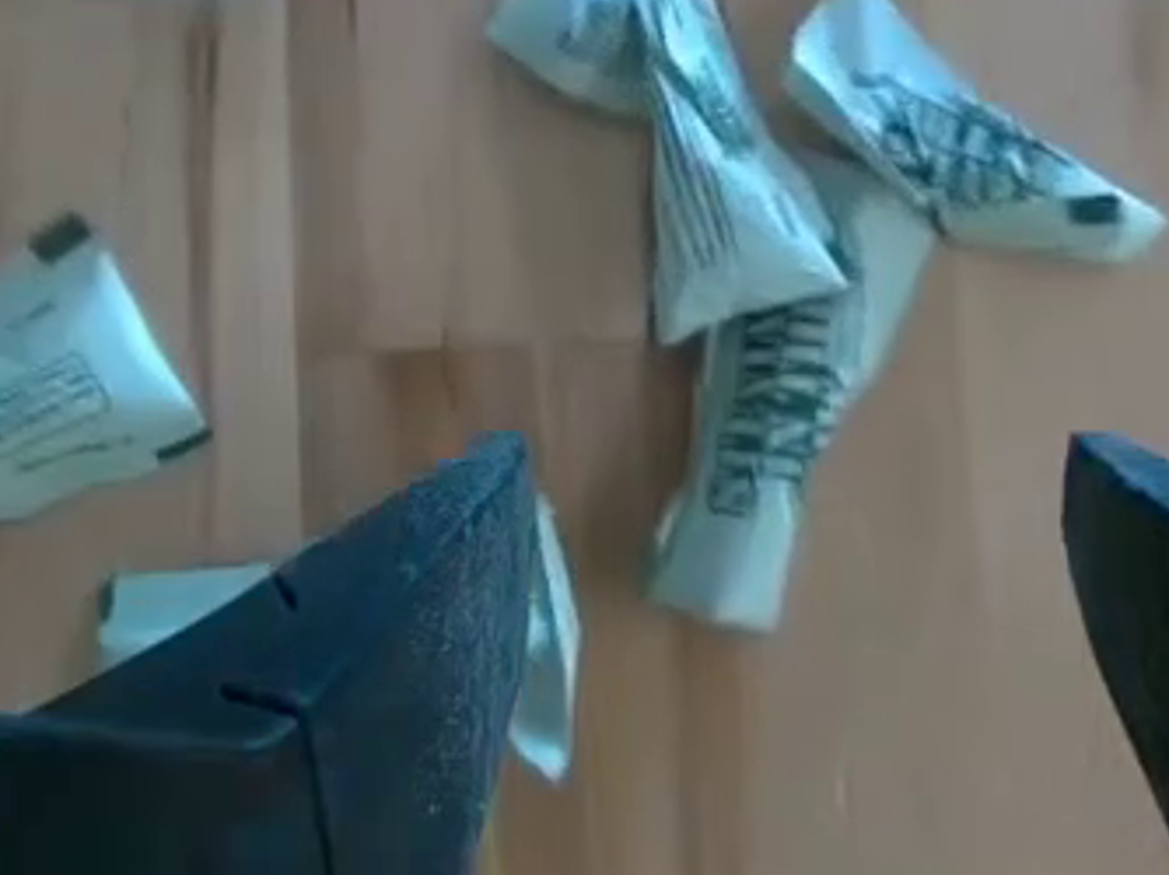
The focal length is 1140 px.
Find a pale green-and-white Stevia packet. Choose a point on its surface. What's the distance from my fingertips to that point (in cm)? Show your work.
Where the fingertips would meet: at (813, 474), depth ~ 10.9 cm
Pale green-and-white Stevia packet: at (796, 358), depth ~ 14.5 cm
Ahead = object depth - fingertip depth = 14.5 - 10.9 = 3.6 cm
Right of the fingertips ~ 0.1 cm
Down from the fingertips ~ -0.9 cm
Total distance = sqrt(ahead**2 + right**2 + down**2) = sqrt(3.6**2 + 0.1**2 + (-0.9)**2) = 3.7 cm
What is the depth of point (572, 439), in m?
0.147
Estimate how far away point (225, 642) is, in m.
0.066
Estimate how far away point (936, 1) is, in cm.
16.4
